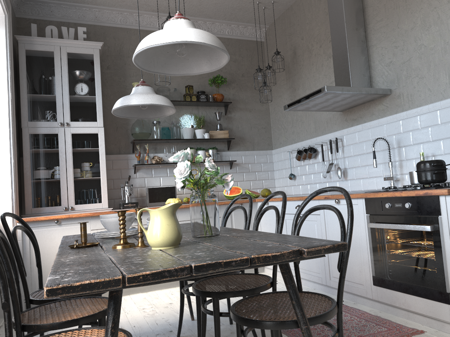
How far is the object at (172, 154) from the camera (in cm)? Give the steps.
Edges: (173, 145), (171, 162)
Physical size ≈ 21.8 cm
Size in pixels = √((173 − 171)² + (162 − 145)²) = 17 px
Focal length ≈ 390 px
Depth = focal length × physical size ÷ size in pixels = 390 × 21.8 ÷ 17 = 500.1 cm
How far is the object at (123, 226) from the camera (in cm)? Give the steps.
Edges: (120, 210), (123, 248)
Physical size ≈ 16.2 cm
Size in pixels = √((123 − 120)² + (248 − 210)²) = 38 px
Depth = focal length × physical size ÷ size in pixels = 390 × 16.2 ÷ 38 = 166.3 cm
